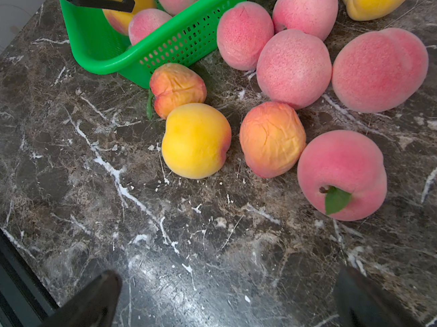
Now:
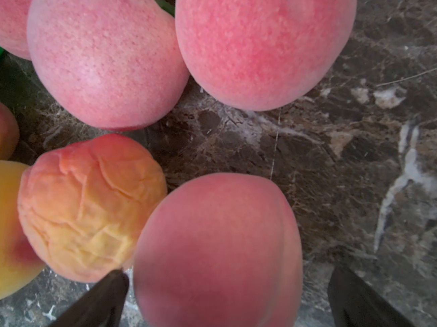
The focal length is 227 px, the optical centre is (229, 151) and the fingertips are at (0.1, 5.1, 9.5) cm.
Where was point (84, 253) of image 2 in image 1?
[280, 147]
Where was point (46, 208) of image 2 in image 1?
[275, 120]
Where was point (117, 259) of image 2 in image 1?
[288, 159]
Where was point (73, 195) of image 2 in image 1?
[286, 118]
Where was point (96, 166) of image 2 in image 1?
[293, 112]
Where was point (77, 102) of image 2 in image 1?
[285, 84]
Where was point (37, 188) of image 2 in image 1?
[271, 111]
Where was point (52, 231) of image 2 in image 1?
[274, 130]
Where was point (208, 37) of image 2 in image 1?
[364, 68]
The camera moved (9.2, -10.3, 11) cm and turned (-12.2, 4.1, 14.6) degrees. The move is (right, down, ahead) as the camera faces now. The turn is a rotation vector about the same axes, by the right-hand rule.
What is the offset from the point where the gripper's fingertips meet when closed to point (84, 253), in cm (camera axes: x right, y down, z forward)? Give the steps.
Same point in image 1: (280, 147)
Lens distortion: small
With the camera's turn undone = (280, 147) rotated by (12.2, -4.1, -14.6) degrees = (256, 88)
Parallax in x = 256 - 84 = 172 px
Pixels from centre = 256 - 229 = 27 px
Depth = (focal length × move right - pixels from centre × move ahead) / parallax = (227 × 9.2 - 27 × 11) / 172 = (2088.4 - 297) / 172 = 1791.4 / 172 = 10.4 cm
Right of the camera ≈ -6.6 cm
Down from the camera ≈ 4.4 cm
From the fingertips = (right, down, depth) - fingertips = (-6.6, 4.4, 10.4) - (0.1, 5.1, 9.5) = (-6.7, -0.7, 0.9) cm
Would closing now pinch that exact spot? no
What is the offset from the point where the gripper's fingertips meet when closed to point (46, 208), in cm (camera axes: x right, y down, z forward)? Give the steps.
Same point in image 1: (275, 120)
Lens distortion: small
With the camera's turn undone = (275, 120) rotated by (12.2, -4.1, -14.6) degrees = (245, 60)
Parallax in x = 245 - 46 = 199 px
Pixels from centre = 245 - 229 = 16 px
Depth = (focal length × move right - pixels from centre × move ahead) / parallax = (227 × 9.2 - 16 × 11) / 199 = (2088.4 - 176) / 199 = 1912.4 / 199 = 9.6 cm
Right of the camera = (x - centre x) × depth / focal length = (46 - 229) × 9.6 / 227 = -7.7 cm
Down from the camera = (y - centre y) × depth / focal length = (208 - 151) × 9.6 / 227 = 2.4 cm
From the fingertips = (right, down, depth) - fingertips = (-7.7, 2.4, 9.6) - (0.1, 5.1, 9.5) = (-7.8, -2.7, 0.1) cm
Would closing now pinch that exact spot? no
